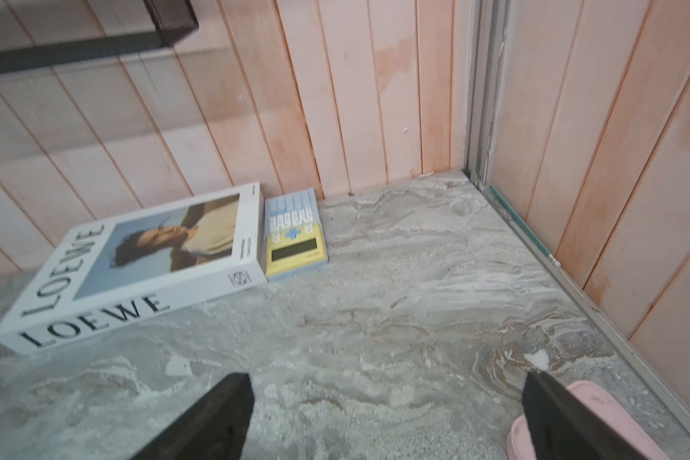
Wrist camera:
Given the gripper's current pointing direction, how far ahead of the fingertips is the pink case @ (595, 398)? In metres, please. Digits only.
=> 0.085
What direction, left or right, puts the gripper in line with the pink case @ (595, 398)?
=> right
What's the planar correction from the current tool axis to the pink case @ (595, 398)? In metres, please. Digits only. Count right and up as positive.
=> [0.156, -0.129]
